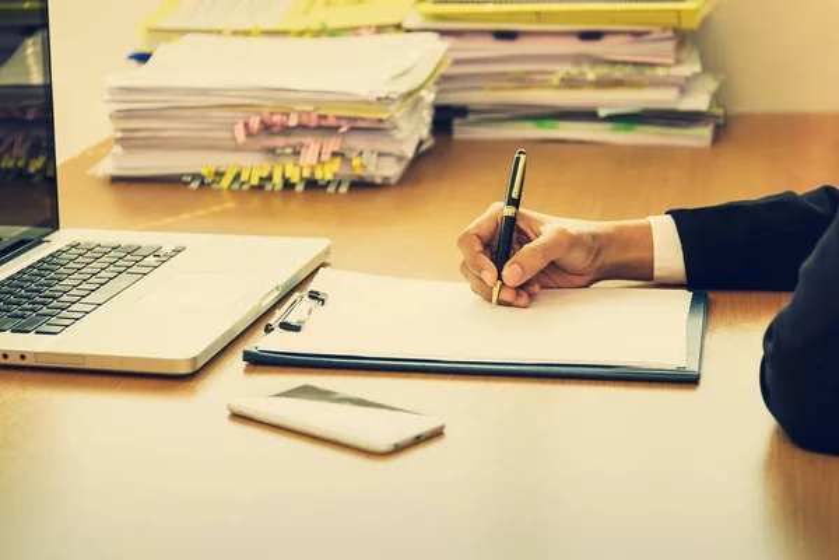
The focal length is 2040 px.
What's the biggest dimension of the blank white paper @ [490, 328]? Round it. I'd say 0.3 m.
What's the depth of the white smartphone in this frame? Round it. Around 1.3 m.
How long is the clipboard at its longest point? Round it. My estimate is 0.3 m.
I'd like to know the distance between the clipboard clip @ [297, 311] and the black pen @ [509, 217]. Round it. Just about 0.2 m.
